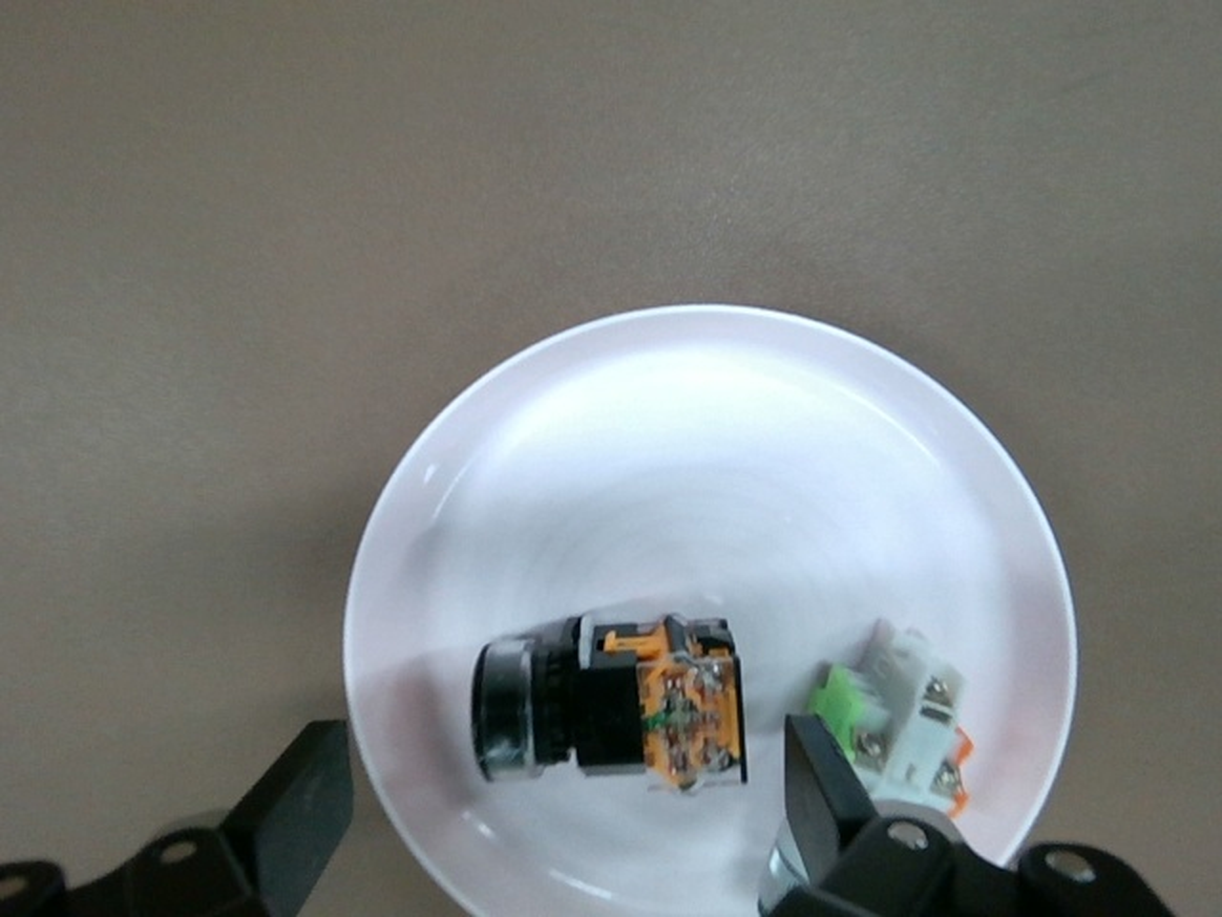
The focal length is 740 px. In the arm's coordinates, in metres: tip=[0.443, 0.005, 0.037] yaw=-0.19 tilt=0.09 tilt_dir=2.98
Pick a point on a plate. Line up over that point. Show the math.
Plate: at (745, 467)
Spot straight below the gripper: (576, 696)
Gap right in the image ≈ 0.044 m
Gap up in the image ≈ 0.053 m
Image right, in the arm's axes = (cos(yaw), sin(yaw)) = (cos(-0.19), sin(-0.19)) = (0.982, -0.189)
Image up, in the arm's axes = (-sin(yaw), cos(yaw)) = (0.189, 0.982)
Move = gap right * image right + gap up * image up = 0.044 * (0.982, -0.189) + 0.053 * (0.189, 0.982) = (0.053, 0.044) m
New position = tip + move = (0.443, 0.005) + (0.053, 0.044) = (0.496, 0.049) m
Length of the move = sqrt(0.053^2 + 0.044^2) = 0.069 m
Lined up already (within 0.02 m)? 0.069 >= 0.02, so no
